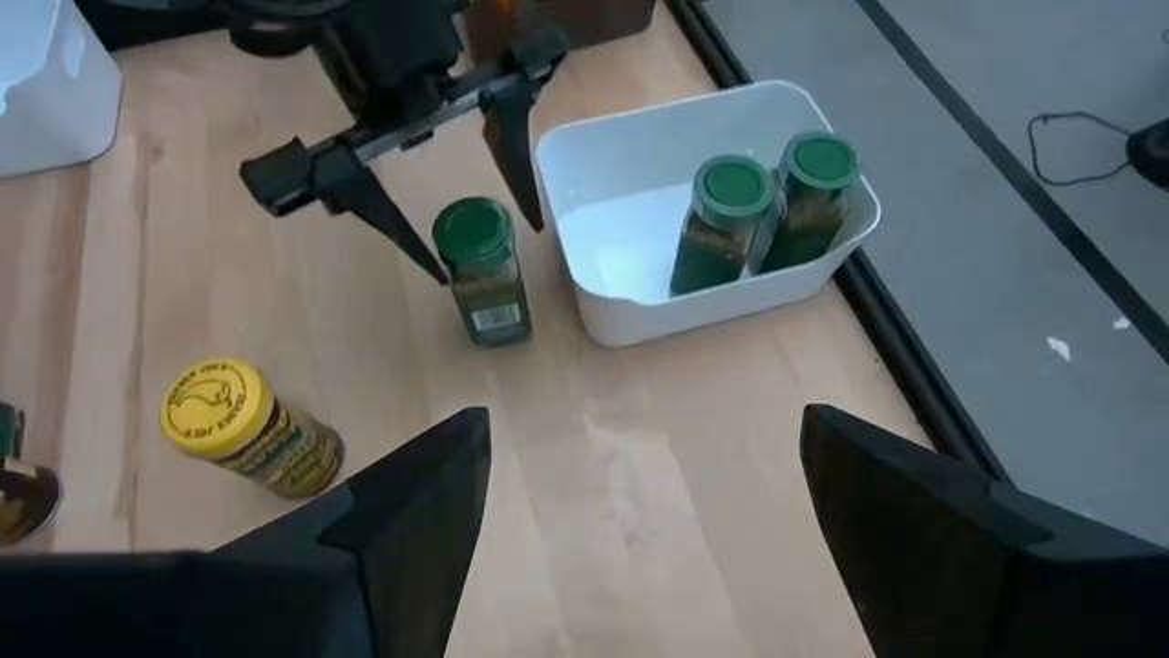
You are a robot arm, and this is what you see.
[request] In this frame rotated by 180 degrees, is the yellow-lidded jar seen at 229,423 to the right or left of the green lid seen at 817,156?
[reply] right
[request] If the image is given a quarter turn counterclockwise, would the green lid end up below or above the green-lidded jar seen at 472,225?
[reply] above
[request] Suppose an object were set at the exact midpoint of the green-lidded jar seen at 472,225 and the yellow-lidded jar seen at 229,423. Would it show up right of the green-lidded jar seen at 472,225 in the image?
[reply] no
